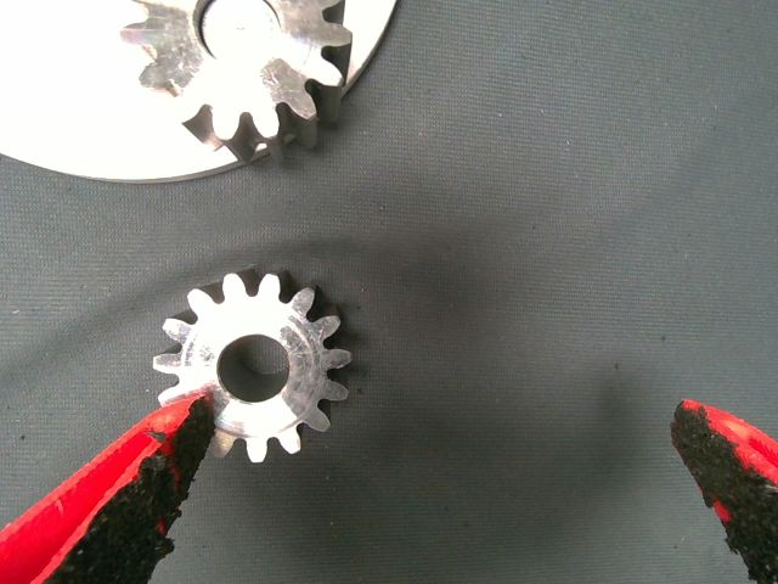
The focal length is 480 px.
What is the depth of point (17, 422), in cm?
11.5
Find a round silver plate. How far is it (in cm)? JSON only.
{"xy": [79, 116], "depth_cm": 10.5}
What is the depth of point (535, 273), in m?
0.134
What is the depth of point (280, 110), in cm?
9.0
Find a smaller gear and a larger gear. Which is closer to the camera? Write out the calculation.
Smaller gear: at (244, 315), depth ≈ 10.9 cm
Larger gear: at (241, 104), depth ≈ 8.7 cm
Compare the depths: 8.7 < 10.9
Answer: larger gear
